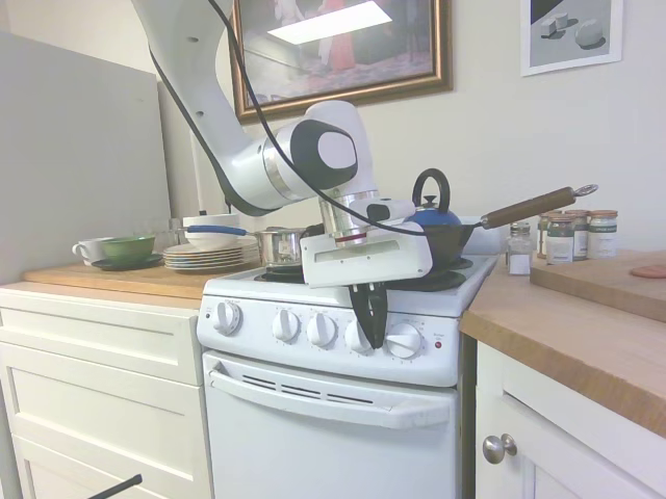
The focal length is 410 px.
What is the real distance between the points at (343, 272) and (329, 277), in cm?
2.7
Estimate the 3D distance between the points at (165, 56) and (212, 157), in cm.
12.8
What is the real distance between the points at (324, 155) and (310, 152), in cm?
1.8
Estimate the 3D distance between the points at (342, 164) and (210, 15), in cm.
20.6
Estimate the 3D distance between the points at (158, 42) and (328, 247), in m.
0.327
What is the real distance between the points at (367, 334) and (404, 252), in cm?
14.1
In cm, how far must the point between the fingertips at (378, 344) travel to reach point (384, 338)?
1.4
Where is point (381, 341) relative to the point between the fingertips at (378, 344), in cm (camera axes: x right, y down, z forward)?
0.3, -0.7, -1.2
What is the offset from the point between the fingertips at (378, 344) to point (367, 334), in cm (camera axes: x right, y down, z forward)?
-1.6, -1.6, -0.6
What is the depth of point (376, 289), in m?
0.579
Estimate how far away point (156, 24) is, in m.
0.413
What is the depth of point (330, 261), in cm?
60.7
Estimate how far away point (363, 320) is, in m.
0.600
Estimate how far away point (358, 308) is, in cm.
60.1
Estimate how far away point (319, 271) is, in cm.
62.1
